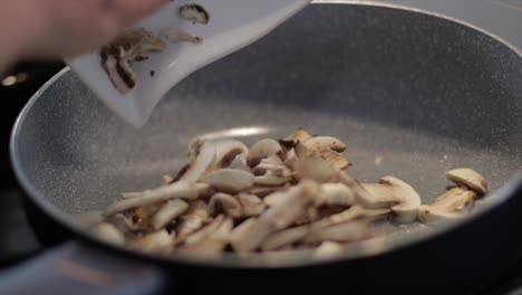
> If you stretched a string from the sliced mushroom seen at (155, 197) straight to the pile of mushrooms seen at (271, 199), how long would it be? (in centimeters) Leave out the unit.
5.6
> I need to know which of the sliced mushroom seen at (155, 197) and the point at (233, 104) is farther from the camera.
point at (233, 104)
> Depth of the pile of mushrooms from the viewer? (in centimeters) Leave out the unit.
57.2
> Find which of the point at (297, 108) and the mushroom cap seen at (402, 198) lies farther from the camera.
point at (297, 108)
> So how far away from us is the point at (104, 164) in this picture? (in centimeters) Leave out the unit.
67.6
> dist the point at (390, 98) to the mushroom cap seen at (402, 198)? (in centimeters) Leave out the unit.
11.5
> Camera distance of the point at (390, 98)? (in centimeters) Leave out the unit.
71.6
